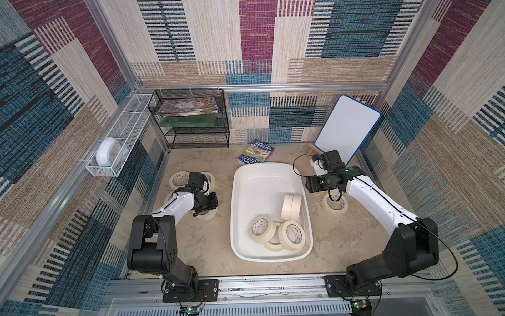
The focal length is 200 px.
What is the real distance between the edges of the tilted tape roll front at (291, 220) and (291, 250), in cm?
12.1
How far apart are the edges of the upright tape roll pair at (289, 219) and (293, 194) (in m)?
0.112
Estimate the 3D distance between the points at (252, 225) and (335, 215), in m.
0.394
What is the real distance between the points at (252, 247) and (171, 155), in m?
0.737
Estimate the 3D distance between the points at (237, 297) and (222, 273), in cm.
10.2
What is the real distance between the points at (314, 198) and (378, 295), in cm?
43.8
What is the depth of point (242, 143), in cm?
126.8
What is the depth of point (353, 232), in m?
0.888
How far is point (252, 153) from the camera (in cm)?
115.8
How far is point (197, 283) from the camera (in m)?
0.691
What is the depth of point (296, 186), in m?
1.022
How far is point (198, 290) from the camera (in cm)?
73.4
